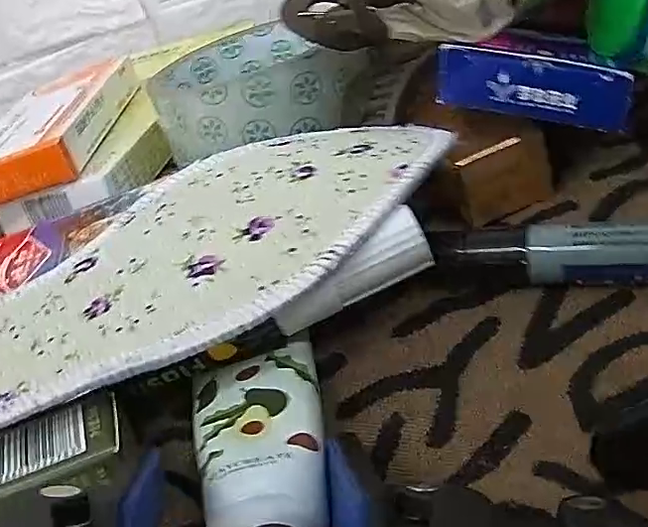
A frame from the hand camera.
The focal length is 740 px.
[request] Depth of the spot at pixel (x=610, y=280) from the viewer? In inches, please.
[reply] ~6 in
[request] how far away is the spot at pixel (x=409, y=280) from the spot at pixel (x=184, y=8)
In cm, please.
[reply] ~27 cm
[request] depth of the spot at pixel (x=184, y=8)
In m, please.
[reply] ~0.39 m
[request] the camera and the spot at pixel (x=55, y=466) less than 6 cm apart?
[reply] No
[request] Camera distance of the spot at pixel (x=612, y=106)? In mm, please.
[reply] ~173 mm
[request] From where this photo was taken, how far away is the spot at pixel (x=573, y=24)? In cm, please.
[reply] ~19 cm
